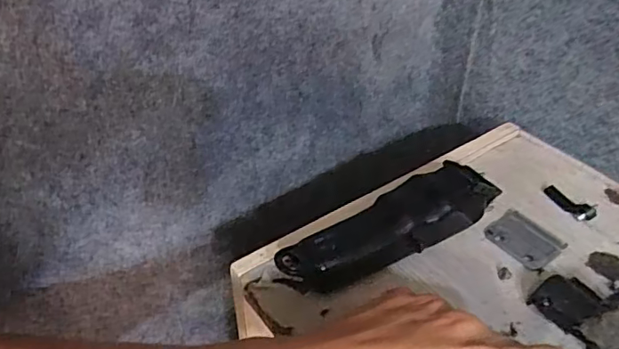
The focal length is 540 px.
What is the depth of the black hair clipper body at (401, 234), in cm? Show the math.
Edge pixels: (282, 283), (485, 179)
True size ≈ 15.9 cm
Size in the image = √((485 − 282)² + (283 − 179)²) = 228 px
Depth = focal length × true size ÷ size in the image = 540 × 15.9 ÷ 228 = 37.7 cm
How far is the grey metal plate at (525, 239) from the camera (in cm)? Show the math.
Edge pixels: (493, 221), (551, 260)
True size ≈ 5.2 cm
Size in the image = √((551 − 493)² + (260 − 221)²) = 70 px
Depth = focal length × true size ÷ size in the image = 540 × 5.2 ÷ 70 = 40.1 cm
